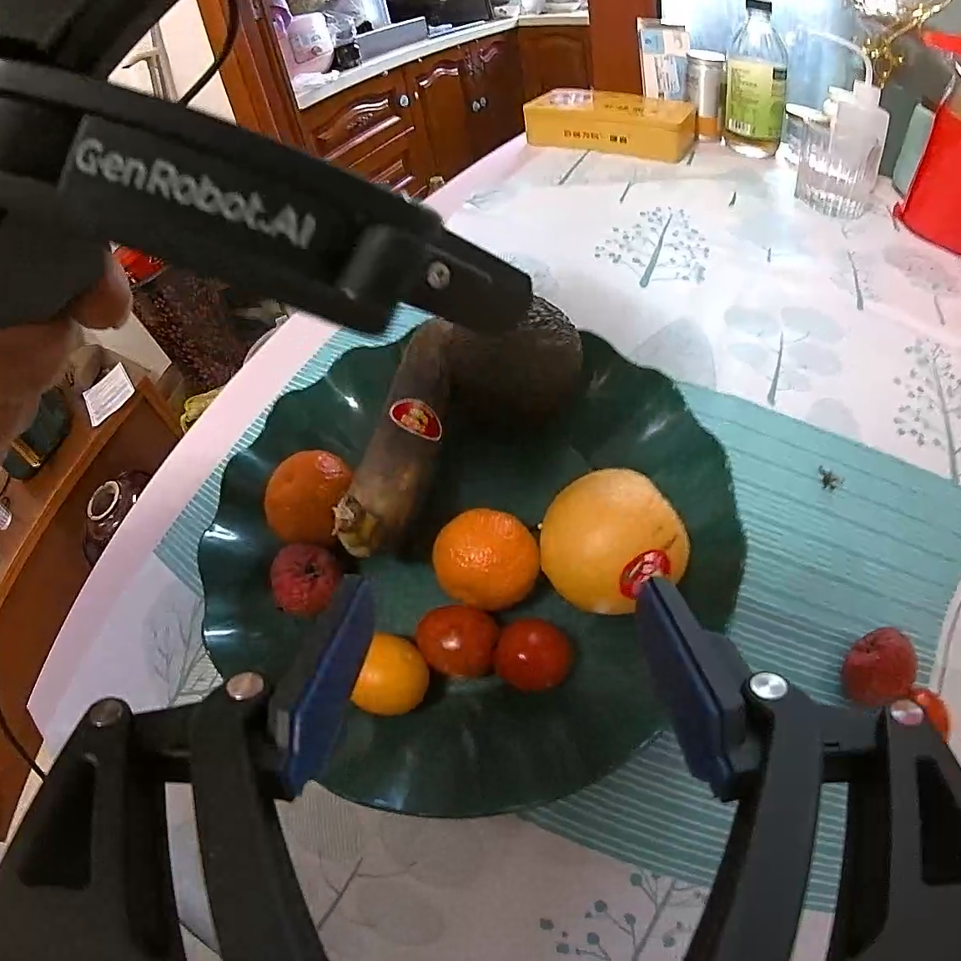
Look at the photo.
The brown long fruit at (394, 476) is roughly 0.03 m across.
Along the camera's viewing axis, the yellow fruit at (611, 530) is 0.17 m out.
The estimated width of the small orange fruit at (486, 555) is 0.04 m.
